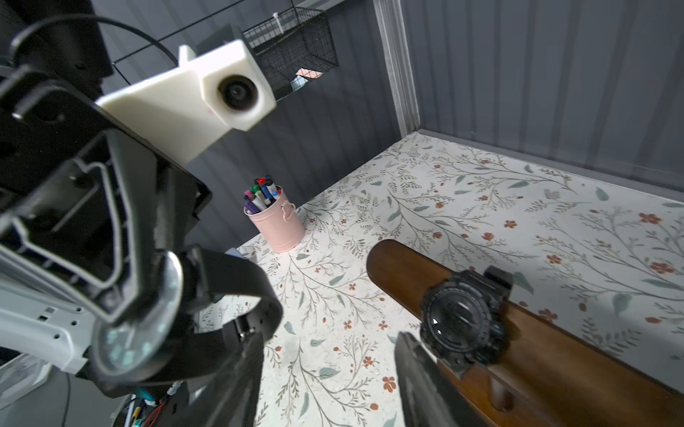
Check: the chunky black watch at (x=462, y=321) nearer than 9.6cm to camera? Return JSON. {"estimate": false}
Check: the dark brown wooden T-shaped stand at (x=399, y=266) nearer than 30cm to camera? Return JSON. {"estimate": true}
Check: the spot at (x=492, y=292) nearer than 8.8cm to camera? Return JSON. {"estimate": false}
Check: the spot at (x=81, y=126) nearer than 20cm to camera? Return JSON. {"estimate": true}
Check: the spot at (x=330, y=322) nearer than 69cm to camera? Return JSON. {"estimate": true}
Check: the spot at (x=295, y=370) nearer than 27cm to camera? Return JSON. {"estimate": false}
